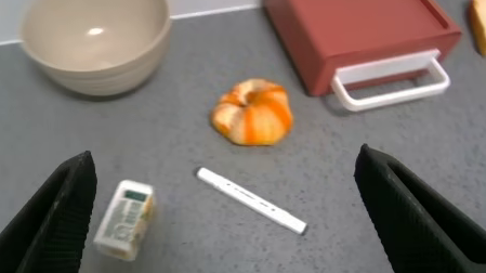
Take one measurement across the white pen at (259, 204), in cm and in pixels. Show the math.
Physical size ≈ 14.5 cm
Edge pixels: (197, 171), (304, 229)
Size in pixels = sqrt((304 - 197)^2 + (229 - 171)^2) = 122 px
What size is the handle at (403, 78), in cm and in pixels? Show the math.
Physical size ≈ 15.5 cm
Edge pixels: (335, 92), (444, 70)
Size in pixels = sqrt((444 - 335)^2 + (92 - 70)^2) = 111 px
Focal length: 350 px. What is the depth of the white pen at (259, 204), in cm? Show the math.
Depth = focal length * physical size / size in pixels = 350 * 14.5 / 122 = 41.6 cm
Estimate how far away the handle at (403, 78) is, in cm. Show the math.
Depth = focal length * physical size / size in pixels = 350 * 15.5 / 111 = 48.9 cm
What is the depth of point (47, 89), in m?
0.525
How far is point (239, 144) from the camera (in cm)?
45.8
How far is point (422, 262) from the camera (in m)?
0.086
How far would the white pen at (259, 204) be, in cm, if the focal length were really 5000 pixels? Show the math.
Depth = focal length * physical size / size in pixels = 5000 * 14.5 / 122 = 594.3 cm
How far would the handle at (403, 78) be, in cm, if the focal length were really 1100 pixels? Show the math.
Depth = focal length * physical size / size in pixels = 1100 * 15.5 / 111 = 153.6 cm
